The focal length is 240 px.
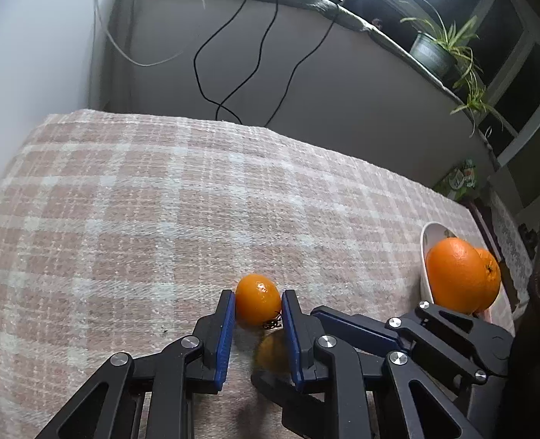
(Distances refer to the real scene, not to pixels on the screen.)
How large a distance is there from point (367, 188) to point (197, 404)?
0.26 metres

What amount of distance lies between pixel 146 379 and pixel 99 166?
0.15 m

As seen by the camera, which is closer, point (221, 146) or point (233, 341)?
point (233, 341)

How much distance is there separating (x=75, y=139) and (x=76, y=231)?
3.80 inches

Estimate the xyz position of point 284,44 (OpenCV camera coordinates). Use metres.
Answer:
(0.031, -0.338, 0.365)

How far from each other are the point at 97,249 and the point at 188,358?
0.291 ft

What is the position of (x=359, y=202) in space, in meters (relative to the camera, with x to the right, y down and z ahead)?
(0.093, -0.019, 0.234)

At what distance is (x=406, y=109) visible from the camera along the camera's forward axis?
21.15 inches

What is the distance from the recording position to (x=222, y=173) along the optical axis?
181mm

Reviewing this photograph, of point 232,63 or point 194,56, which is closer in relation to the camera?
point 194,56

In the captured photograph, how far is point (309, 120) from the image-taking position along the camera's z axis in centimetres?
54.8

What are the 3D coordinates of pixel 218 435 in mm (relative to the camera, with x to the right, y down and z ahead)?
(-24, 106, 78)

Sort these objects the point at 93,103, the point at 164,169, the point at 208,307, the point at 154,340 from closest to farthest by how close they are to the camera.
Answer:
the point at 154,340, the point at 208,307, the point at 164,169, the point at 93,103

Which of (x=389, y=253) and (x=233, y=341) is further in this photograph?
(x=389, y=253)

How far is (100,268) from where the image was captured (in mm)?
105

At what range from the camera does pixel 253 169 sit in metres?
0.20

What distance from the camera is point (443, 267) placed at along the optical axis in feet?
0.53

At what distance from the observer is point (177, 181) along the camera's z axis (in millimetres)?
159

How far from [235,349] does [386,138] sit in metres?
0.70

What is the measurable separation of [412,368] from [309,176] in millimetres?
190

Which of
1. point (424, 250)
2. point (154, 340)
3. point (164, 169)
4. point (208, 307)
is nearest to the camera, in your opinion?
point (154, 340)

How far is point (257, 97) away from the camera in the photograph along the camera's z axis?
46.5 cm

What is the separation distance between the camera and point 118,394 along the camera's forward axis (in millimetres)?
43
